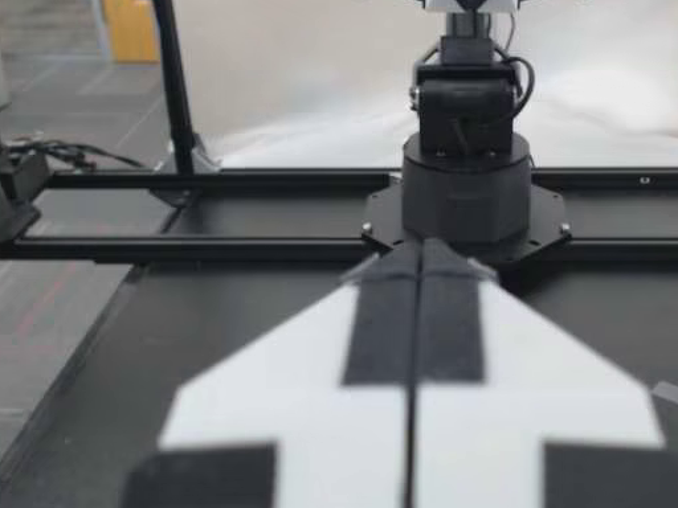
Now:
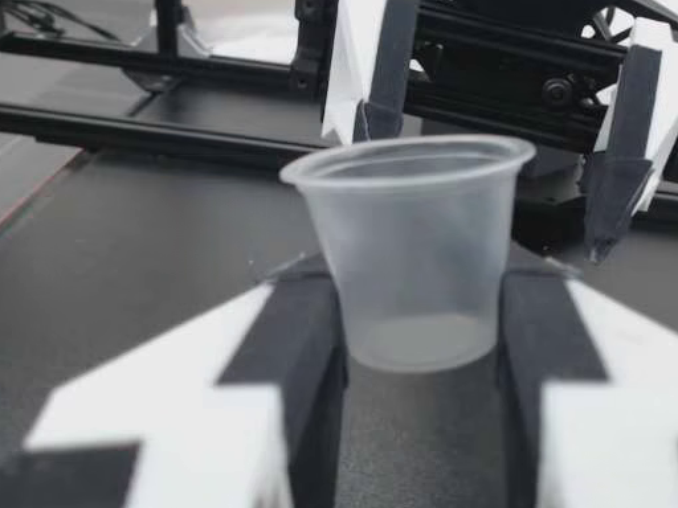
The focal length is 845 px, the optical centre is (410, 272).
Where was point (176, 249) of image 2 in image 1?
[228, 338]
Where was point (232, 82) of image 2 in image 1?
[242, 189]
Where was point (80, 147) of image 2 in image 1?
[131, 264]
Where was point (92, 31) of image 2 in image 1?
[118, 160]
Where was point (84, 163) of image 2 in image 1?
[138, 276]
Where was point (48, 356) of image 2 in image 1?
[153, 432]
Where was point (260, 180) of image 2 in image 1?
[281, 272]
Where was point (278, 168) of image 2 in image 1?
[294, 260]
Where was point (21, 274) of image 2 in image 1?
[116, 374]
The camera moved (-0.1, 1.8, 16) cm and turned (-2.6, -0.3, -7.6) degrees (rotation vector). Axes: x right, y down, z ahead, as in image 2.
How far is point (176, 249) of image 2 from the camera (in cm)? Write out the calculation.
Match in image 1: (228, 338)
Lens distortion: small
Without the rotation = (228, 338) rotated by (2.6, 0.3, 7.6) degrees = (228, 275)
Disparity in x = 228 − 176 = 52 px
Pixels from centre = 228 − 410 = -182 px
Depth = (focal length × move right − pixels from centre × move ahead) / disparity = (845 × (-0.1) − (-182) × 16) / 52 = (-84.5 − (-2912)) / 52 = 2827.5 / 52 = 54.4 cm
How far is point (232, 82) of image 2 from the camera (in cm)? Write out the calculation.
Match in image 1: (242, 189)
Lens distortion: small
Without the rotation = (242, 189) rotated by (2.6, 0.3, 7.6) degrees = (261, 129)
Disparity in y = 129 − 82 = 47 px
Pixels from centre = 129 − 272 = -143 px
Depth = (focal length × move down − pixels from centre × move ahead) / disparity = (845 × 1.8 − (-143) × 16) / 47 = (1521 − (-2288)) / 47 = 3809 / 47 = 81.0 cm
